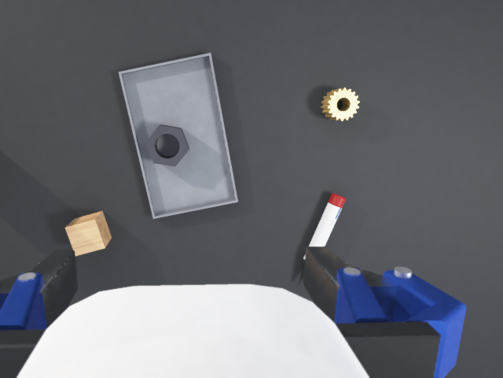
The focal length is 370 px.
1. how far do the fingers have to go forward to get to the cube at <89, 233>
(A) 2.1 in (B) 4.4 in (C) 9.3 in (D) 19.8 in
C
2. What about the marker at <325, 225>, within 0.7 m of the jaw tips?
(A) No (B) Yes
B
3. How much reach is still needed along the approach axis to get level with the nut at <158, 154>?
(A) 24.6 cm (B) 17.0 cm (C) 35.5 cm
A
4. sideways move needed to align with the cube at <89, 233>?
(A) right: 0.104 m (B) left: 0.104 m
B
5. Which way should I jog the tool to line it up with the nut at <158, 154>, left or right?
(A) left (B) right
A
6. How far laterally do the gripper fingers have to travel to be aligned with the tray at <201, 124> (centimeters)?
Right: 1.2 cm
